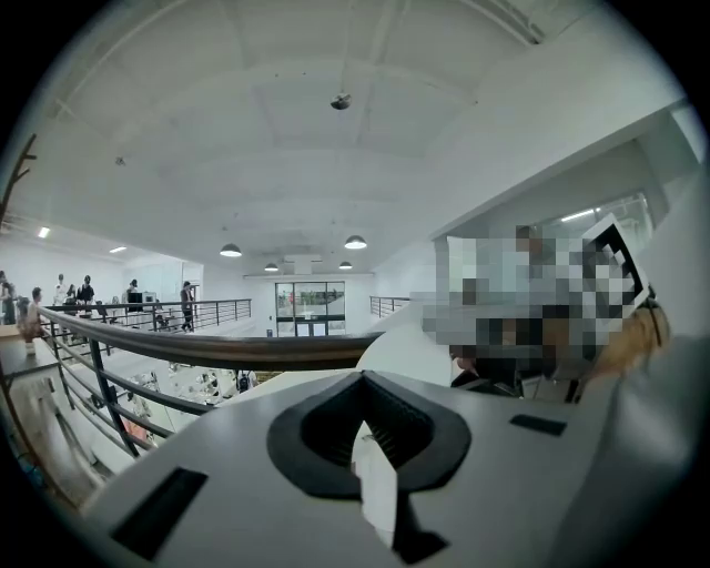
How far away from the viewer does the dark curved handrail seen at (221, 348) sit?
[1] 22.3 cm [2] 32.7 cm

2

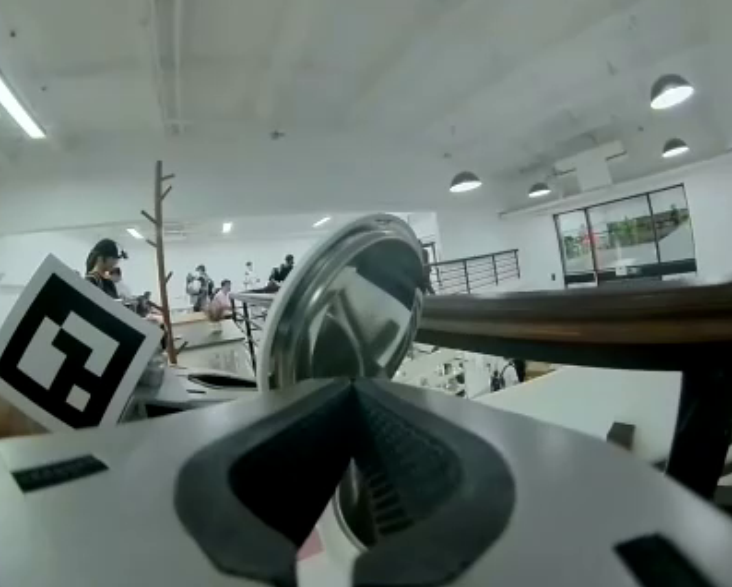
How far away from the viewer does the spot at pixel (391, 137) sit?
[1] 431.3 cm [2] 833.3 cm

1

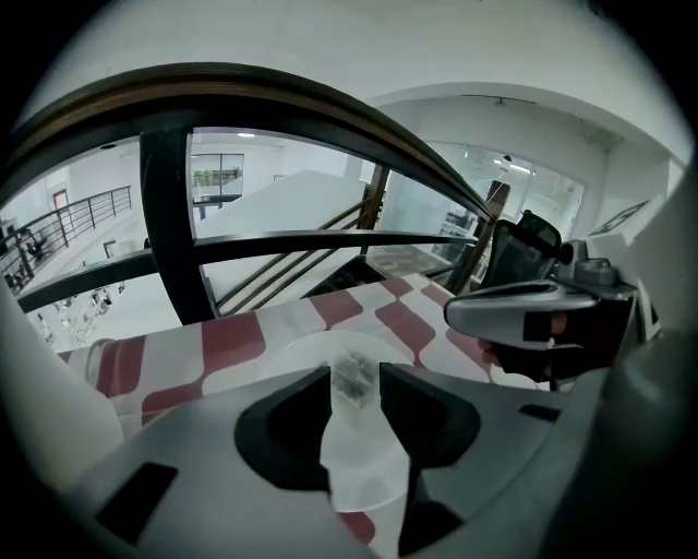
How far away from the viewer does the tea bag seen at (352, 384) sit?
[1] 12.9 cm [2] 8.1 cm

1

